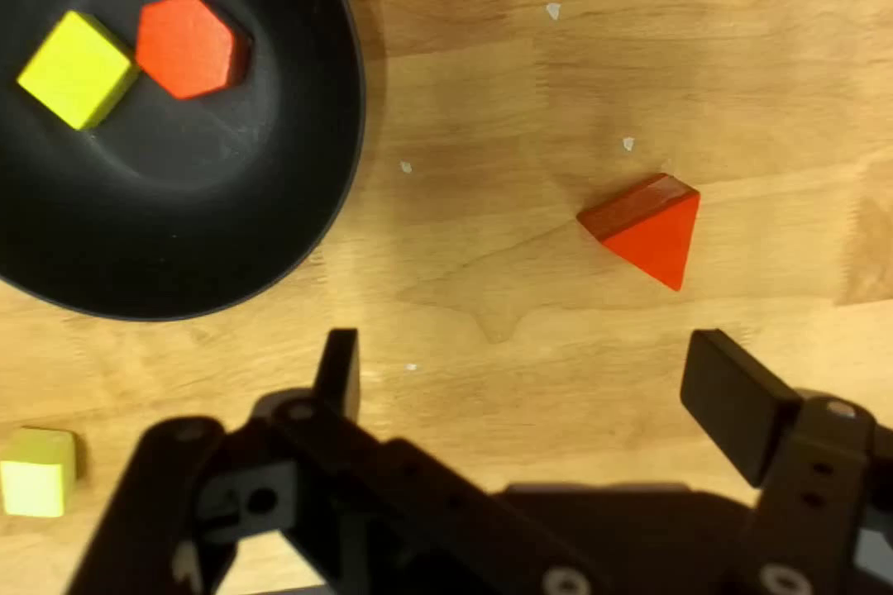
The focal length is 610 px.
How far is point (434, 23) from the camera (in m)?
0.261
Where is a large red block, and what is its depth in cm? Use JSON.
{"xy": [190, 54], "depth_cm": 23.0}
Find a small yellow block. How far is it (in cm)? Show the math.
Position in the image: (80, 71)
Endpoints: (50, 108), (110, 34)
Apparent size = √((110 − 50)² + (108 − 34)²) = 95 px
Real size ≈ 3.8 cm
Depth = focal length × real size / apparent size = 610 × 3.8 / 95 = 24.4 cm
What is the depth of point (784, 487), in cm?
8.7
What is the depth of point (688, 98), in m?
0.279
